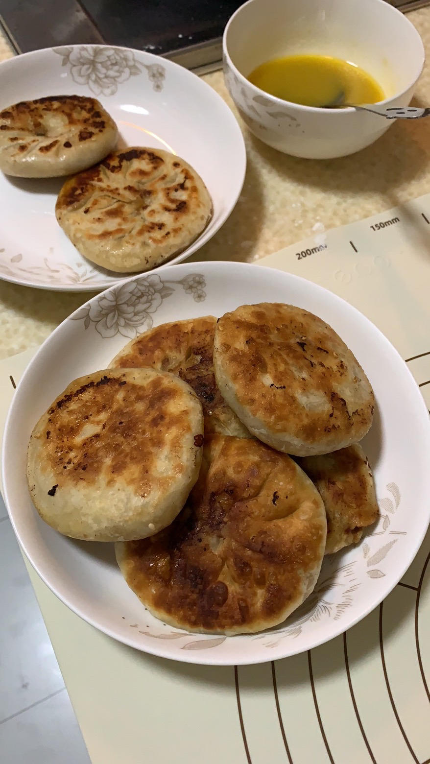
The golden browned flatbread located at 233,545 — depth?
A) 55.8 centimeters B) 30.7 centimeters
B

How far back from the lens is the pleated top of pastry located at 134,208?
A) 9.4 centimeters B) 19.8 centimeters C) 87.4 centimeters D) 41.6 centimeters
D

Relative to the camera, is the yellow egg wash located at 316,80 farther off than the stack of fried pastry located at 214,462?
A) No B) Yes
B

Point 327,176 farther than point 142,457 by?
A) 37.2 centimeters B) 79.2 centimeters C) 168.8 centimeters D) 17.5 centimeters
D

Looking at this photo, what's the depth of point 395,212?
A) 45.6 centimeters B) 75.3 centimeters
A

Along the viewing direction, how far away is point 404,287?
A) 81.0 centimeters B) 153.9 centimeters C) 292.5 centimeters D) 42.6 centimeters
D

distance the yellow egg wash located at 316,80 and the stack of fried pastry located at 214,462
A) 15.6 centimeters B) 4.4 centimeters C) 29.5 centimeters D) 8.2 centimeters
C

